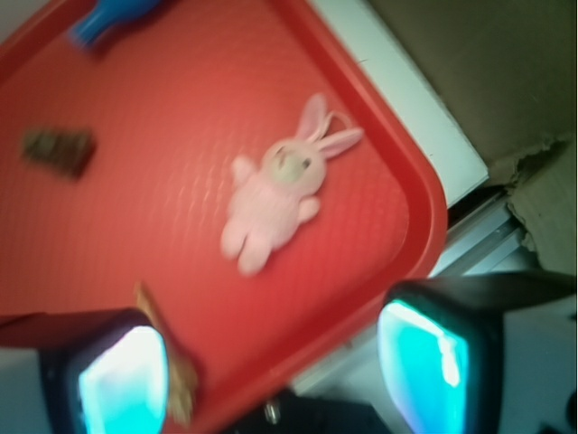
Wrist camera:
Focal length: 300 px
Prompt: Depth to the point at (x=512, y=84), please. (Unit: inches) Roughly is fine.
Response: 6 inches.

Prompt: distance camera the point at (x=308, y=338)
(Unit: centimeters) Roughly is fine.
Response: 18 centimeters.

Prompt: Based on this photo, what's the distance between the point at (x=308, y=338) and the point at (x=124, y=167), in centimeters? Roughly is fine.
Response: 17 centimeters.

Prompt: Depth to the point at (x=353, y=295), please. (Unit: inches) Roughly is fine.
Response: 7 inches.

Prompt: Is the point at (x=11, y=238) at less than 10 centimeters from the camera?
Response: No.

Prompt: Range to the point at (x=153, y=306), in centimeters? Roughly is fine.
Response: 20 centimeters.

